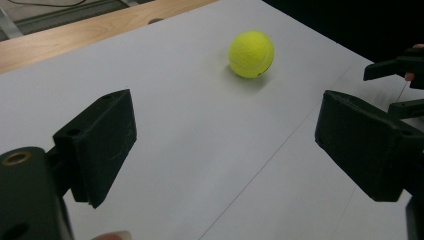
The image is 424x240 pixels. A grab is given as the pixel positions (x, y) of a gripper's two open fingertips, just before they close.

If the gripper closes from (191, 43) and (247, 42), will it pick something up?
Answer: No

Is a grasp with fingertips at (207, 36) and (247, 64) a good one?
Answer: No

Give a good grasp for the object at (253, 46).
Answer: [[227, 42], [274, 71]]

